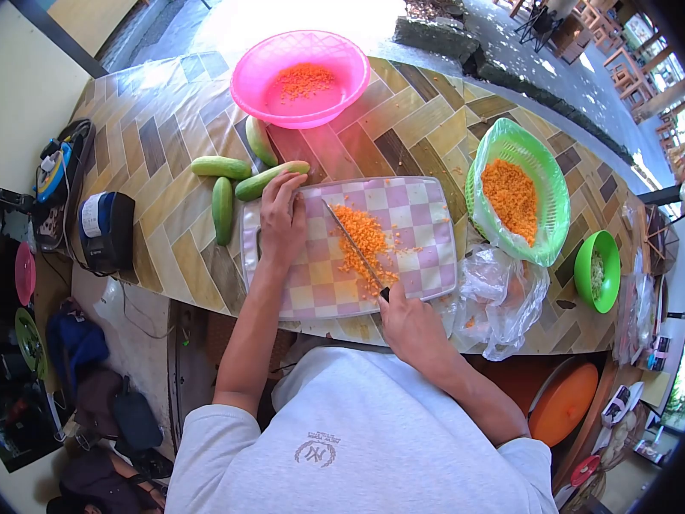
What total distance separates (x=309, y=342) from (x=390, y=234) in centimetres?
25.9

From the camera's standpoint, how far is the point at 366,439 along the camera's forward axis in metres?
0.226

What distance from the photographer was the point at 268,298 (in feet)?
1.226

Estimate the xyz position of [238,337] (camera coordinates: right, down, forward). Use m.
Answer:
(-0.157, 0.123, 0.365)

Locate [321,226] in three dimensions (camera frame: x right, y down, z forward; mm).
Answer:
(-35, -50, 428)

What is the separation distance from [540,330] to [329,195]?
56.0 cm

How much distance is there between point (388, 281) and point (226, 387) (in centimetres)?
30.7

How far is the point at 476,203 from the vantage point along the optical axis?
344 millimetres

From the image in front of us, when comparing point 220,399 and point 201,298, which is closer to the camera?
point 220,399

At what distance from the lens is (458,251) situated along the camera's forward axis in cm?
46.0

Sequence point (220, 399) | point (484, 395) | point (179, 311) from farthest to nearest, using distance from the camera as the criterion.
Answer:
point (179, 311) → point (220, 399) → point (484, 395)

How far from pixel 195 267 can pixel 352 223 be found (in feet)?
0.958

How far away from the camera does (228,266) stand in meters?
0.428

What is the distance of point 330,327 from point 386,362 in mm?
111

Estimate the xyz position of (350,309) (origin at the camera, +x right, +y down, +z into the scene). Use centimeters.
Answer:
(1.3, 8.5, 42.4)

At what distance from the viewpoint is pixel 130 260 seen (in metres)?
0.417

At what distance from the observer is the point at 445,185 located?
46.1 cm

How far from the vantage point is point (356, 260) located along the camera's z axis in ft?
1.396

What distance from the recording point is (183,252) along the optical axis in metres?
0.428

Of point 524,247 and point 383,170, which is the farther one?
point 383,170

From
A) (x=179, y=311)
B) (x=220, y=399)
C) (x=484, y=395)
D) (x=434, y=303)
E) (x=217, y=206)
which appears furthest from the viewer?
(x=179, y=311)

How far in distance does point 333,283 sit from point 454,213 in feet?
0.849

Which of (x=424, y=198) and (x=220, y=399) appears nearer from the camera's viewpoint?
(x=220, y=399)
